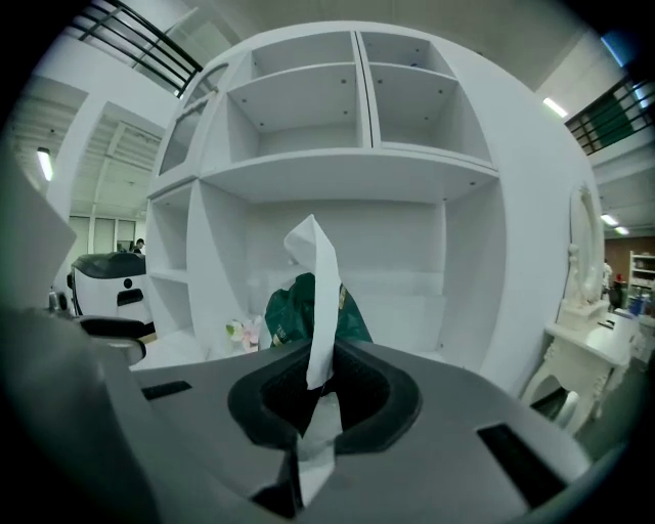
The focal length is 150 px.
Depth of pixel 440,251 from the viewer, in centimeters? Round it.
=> 46 centimeters.
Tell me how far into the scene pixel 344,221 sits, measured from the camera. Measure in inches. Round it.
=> 20 inches.
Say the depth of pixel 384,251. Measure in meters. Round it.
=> 0.49 meters.
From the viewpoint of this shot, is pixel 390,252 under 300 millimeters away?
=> No.
